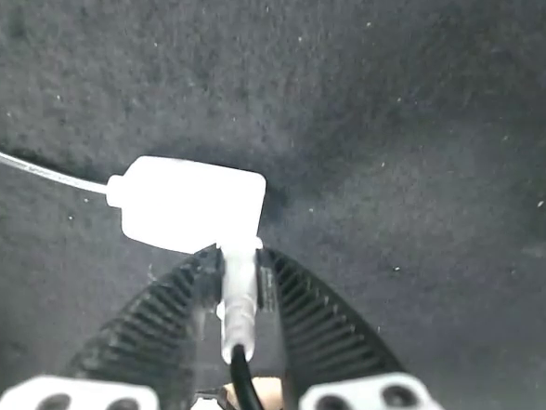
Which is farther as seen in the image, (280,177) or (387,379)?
(280,177)

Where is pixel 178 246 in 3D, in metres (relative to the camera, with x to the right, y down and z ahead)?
(-0.035, 0.016, 0.156)

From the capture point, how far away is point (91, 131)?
0.487 ft

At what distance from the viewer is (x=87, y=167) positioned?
156 mm

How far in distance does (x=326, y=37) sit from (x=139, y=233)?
95mm

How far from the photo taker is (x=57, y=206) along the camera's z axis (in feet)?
0.546

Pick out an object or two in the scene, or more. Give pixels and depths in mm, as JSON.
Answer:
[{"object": "white plug", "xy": [239, 304], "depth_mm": 119}, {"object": "white socket block", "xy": [195, 207], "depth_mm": 143}]

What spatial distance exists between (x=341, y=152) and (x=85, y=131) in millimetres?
91

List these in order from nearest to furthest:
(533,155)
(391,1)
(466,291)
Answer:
(391,1), (533,155), (466,291)

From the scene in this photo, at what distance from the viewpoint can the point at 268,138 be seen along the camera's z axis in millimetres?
147

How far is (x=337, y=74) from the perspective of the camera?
13.5cm

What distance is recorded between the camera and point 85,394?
2.93 inches

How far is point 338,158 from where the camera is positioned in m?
0.150

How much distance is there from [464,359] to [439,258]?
0.213 feet

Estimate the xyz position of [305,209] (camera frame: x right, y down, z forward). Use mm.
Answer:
(12, 2, 162)

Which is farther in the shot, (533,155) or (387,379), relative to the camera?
(533,155)

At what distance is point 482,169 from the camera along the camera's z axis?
0.496 feet
